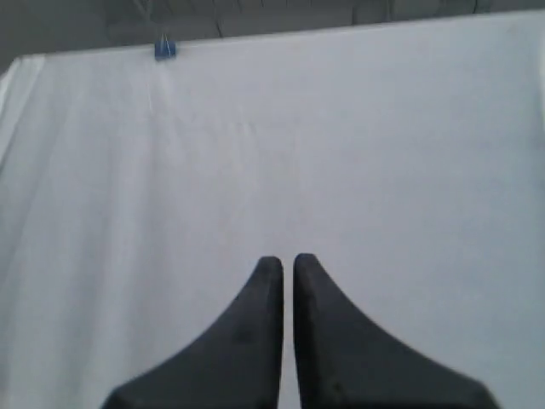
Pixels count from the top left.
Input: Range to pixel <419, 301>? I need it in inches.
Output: Approx. 17.3 in.
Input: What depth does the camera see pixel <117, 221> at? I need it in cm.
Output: Approx. 52.8 cm.
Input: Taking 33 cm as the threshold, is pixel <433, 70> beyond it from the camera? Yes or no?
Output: Yes.
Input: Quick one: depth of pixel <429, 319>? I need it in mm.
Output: Approx. 430 mm.
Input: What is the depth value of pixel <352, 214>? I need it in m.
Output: Approx. 0.490 m.
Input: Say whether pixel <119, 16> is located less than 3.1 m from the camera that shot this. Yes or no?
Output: Yes.
